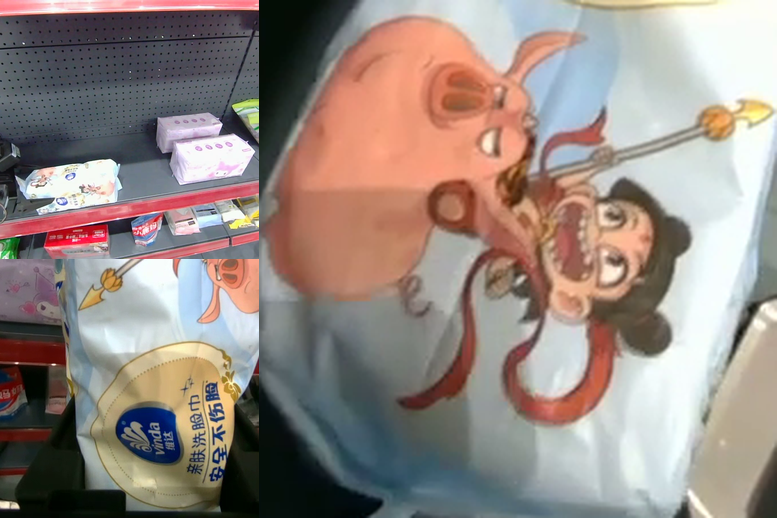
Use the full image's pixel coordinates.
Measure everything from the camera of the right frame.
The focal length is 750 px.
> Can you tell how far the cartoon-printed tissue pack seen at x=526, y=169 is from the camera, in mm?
112mm or so.
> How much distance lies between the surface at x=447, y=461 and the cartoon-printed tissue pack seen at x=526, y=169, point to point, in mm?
That's roughly 44mm.
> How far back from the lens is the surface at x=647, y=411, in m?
Looks like 0.102m.
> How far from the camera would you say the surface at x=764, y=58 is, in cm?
It's about 11.8cm away.
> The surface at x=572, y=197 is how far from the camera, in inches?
The camera is 4.3in from the surface at x=572, y=197.
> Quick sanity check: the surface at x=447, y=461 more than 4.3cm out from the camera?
Yes
